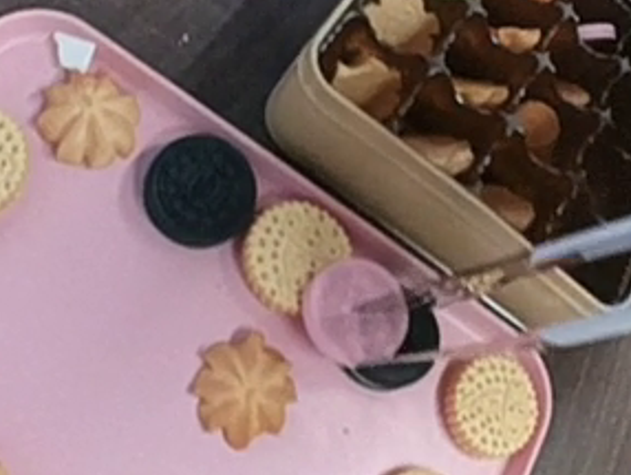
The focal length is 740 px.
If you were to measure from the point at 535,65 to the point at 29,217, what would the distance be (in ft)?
0.760

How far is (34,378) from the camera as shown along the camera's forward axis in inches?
10.36

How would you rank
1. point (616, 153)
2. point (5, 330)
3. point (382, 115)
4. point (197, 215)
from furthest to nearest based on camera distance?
point (616, 153)
point (382, 115)
point (197, 215)
point (5, 330)

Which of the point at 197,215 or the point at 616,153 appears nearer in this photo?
the point at 197,215

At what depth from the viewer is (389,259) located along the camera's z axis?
0.325 metres

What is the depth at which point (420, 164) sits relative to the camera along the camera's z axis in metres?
0.290

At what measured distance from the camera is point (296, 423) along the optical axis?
0.972 feet

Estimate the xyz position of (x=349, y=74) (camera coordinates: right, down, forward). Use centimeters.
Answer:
(1.4, -6.8, 30.6)

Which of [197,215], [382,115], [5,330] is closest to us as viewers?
[5,330]

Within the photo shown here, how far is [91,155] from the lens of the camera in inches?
11.40

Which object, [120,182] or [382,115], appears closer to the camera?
[120,182]

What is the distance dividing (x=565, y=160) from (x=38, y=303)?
242 millimetres

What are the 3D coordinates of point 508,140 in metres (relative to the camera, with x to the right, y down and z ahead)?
(0.086, -0.044, 0.323)

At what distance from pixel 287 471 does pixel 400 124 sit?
0.164m

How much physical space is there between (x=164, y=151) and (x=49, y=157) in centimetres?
4.7

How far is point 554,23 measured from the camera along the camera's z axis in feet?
1.173

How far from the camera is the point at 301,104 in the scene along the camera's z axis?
29.7cm

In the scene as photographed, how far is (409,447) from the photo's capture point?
12.27 inches

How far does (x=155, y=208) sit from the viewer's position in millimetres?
289

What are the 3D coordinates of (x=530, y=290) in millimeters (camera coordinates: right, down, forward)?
(95, 23, 319)

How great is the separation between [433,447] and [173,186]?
0.518 ft

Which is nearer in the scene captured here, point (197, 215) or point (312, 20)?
point (197, 215)

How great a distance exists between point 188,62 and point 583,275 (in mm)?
207
